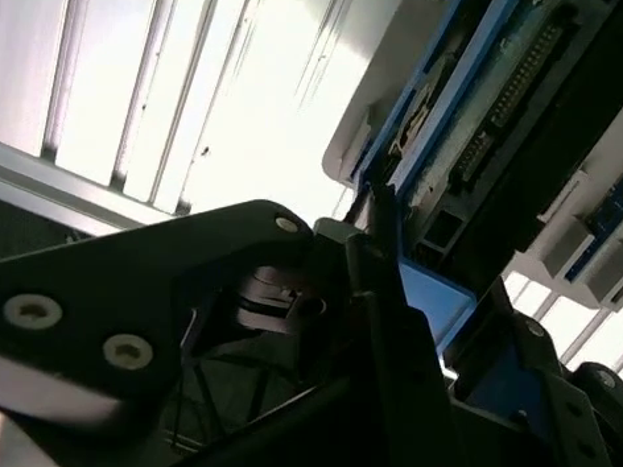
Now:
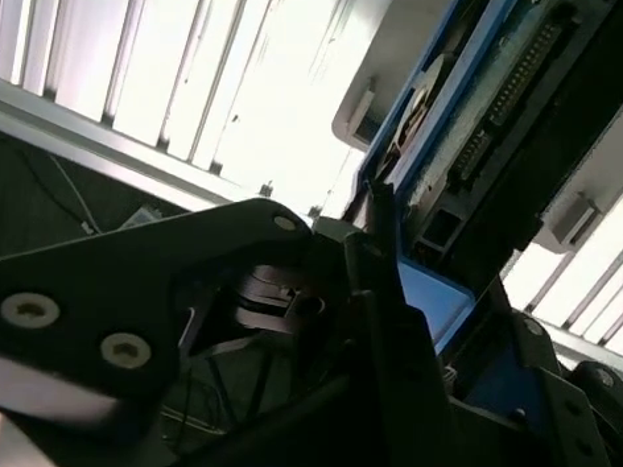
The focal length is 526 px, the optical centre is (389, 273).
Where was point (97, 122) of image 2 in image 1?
[35, 156]
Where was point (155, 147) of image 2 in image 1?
[108, 186]
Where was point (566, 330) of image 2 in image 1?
hidden
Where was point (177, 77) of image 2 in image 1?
[132, 101]
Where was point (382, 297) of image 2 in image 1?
on the gripper
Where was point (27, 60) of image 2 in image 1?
out of view
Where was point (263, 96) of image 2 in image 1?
[238, 126]
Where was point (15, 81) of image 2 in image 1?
out of view
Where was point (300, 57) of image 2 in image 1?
[283, 78]
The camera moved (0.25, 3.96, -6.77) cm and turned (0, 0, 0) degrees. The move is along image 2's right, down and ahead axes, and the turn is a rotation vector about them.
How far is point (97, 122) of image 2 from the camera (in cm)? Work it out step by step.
Same point in image 1: (35, 156)
Lens distortion: small
Without the rotation = (35, 156) rotated by (0, 0, 0) degrees = (35, 156)
Shift in x = 35 - 97 = -62 px
Pixels from centre = 35 - 389 = -354 px
Depth = (focal length * move right - pixels from centre * move ahead) / shift = (526 * 0.25 - (-354) * (-6.77)) / (-62) = (131.5 - 2396.58) / (-62) = -2265.08 / (-62) = 36.5 cm
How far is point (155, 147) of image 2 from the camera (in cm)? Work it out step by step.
Same point in image 1: (108, 186)
Lens distortion: small
Without the rotation = (108, 186) rotated by (0, 0, 0) degrees = (108, 186)
Shift in x = 108 - 155 = -47 px
Pixels from centre = 108 - 389 = -281 px
Depth = (focal length * move right - pixels from centre * move ahead) / shift = (526 * 0.25 - (-281) * (-6.77)) / (-47) = (131.5 - 1902.37) / (-47) = -1770.87 / (-47) = 37.7 cm
